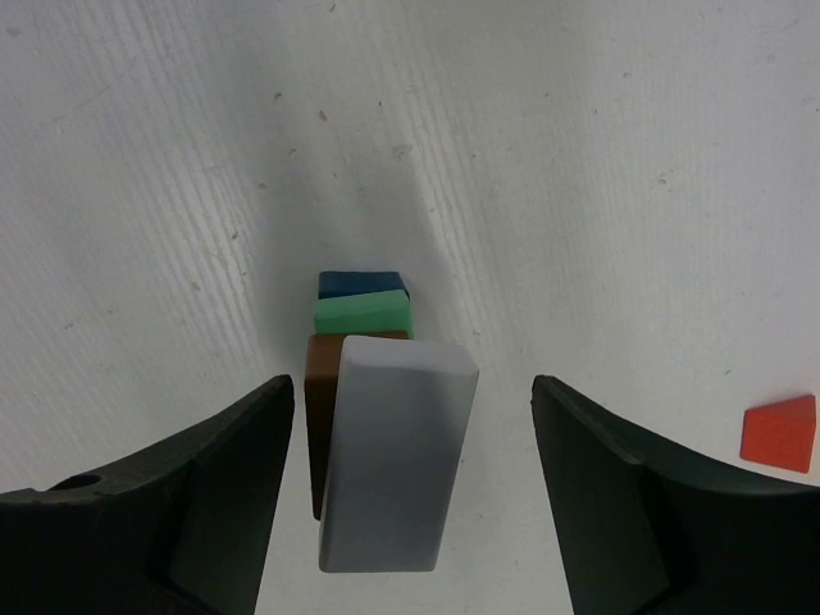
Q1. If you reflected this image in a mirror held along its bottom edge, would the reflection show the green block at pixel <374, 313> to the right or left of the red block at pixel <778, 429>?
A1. left

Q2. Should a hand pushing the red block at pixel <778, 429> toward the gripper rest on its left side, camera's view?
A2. no

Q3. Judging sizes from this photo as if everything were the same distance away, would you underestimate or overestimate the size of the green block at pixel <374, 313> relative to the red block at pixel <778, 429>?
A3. overestimate

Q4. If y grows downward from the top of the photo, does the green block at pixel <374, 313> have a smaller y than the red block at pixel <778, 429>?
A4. yes

